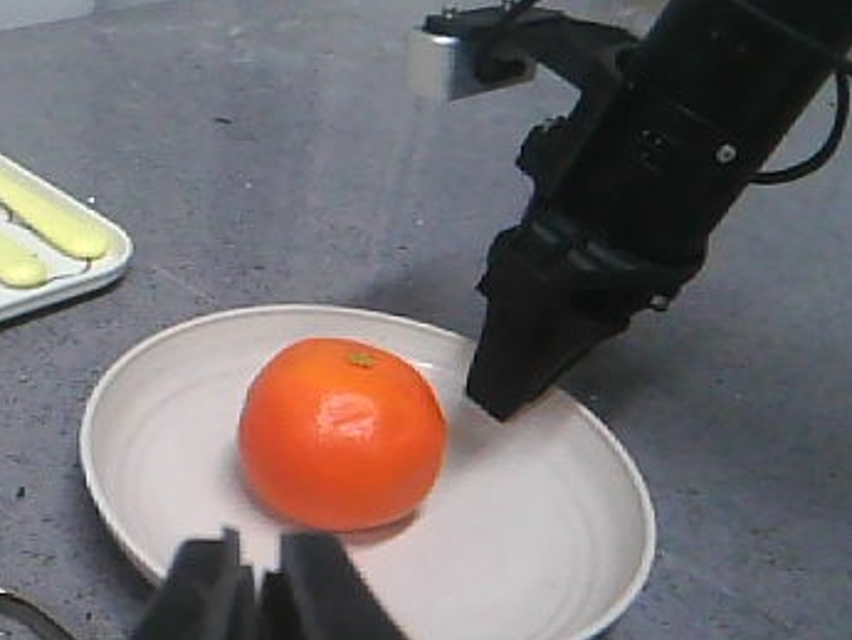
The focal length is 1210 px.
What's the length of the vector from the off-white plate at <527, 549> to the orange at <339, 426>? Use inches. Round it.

About 3 in.

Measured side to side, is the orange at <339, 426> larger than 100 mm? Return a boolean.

false

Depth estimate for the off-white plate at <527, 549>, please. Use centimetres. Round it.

43 cm, roughly.

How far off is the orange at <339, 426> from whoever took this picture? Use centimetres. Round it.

Approximately 40 cm.

